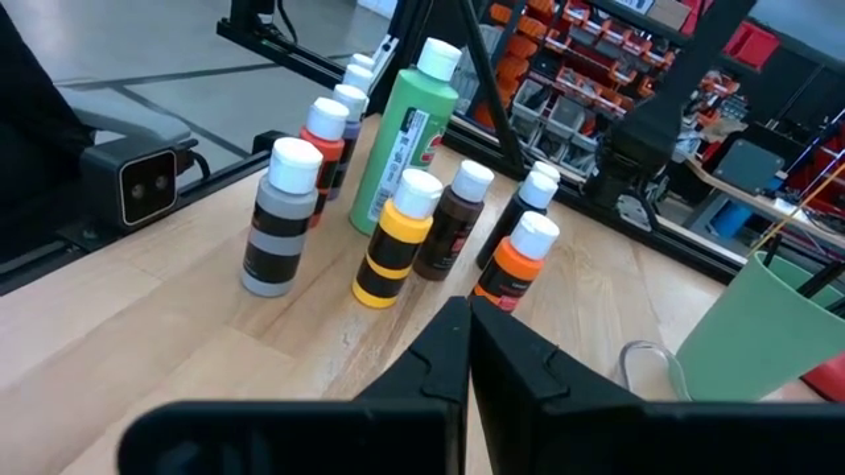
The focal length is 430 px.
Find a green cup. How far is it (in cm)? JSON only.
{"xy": [759, 329], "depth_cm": 31.2}
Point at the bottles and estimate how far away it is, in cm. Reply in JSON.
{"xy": [395, 226], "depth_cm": 26.8}
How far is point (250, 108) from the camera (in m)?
2.42
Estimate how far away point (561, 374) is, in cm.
6.5
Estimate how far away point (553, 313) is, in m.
0.39
